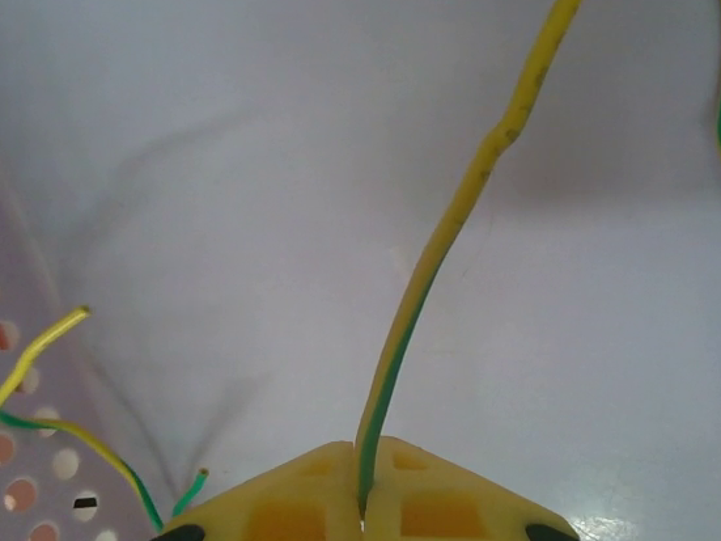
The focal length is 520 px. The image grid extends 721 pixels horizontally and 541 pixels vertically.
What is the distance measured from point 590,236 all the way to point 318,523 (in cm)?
9.0

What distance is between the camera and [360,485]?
0.072 m

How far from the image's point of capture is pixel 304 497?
0.070m

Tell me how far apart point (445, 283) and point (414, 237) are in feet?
0.047

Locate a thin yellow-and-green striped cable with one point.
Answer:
[482,184]

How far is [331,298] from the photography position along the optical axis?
0.467 feet

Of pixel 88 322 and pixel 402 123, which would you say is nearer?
pixel 402 123

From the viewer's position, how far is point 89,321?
167 mm

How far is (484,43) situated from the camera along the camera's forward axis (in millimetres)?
119

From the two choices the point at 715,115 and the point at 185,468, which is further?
the point at 185,468

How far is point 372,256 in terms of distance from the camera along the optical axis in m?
0.137

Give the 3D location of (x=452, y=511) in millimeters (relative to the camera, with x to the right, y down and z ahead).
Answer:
(13, 33, 70)

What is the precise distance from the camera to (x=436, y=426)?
0.466 ft

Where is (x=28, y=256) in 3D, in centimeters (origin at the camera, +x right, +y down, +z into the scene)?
(-10.6, -0.5, 16.2)

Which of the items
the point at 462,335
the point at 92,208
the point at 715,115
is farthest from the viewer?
the point at 92,208

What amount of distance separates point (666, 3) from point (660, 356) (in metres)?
0.078

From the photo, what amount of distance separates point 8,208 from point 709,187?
0.194 meters

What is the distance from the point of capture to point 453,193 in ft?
0.420
